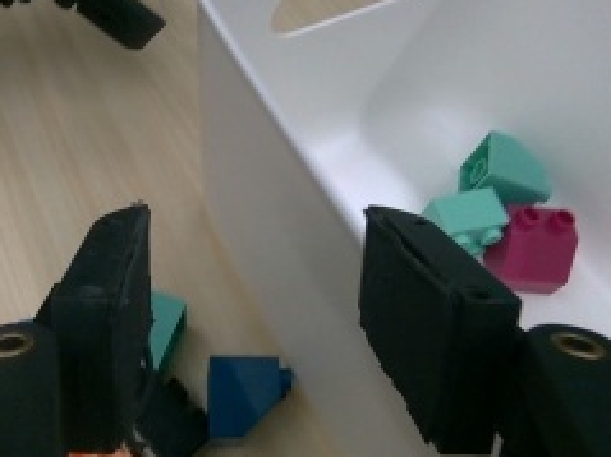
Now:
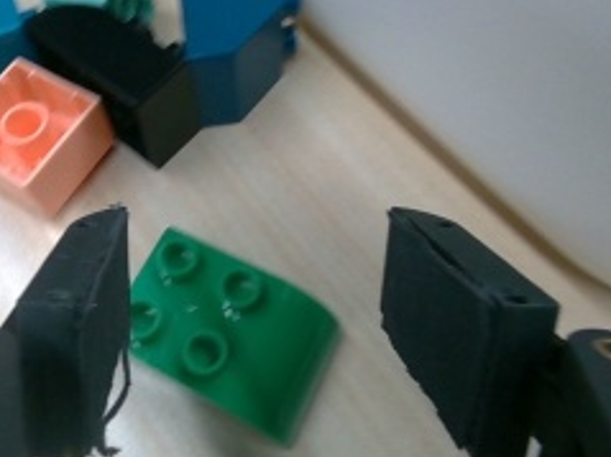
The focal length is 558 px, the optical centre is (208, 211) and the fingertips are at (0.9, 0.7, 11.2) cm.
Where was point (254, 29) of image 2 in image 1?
[258, 414]
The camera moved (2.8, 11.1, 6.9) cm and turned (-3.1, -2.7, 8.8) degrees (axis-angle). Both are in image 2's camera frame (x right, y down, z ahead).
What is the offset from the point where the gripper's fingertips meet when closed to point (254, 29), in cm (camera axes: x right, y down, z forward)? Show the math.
In image 1: (258, 414)
Lens distortion: small
Corrected for the turn = (258, 414) rotated by (3.1, 2.7, -8.8) degrees = (311, 370)
Parallax in y = 370 - 29 = 341 px
Pixels from centre = 370 - 211 = 159 px
Depth = (focal length · move down - pixels from centre · move ahead) / parallax = (558 · 11.1 - 159 · 6.9) / 341 = (6193.8 - 1097.1) / 341 = 5096.7 / 341 = 14.9 cm
Right of the camera = (x - centre x) · depth / focal length = (254 - 208) · 14.9 / 558 = 1.2 cm
Down from the camera = (y - centre y) · depth / focal length = (29 - 211) · 14.9 / 558 = -4.9 cm
Offset = (right, down, depth) - fingertips = (1.2, -4.9, 14.9) - (0.9, 0.7, 11.2) = (0.3, -5.6, 3.7) cm
If I closed now, would that point be between the fingertips? no
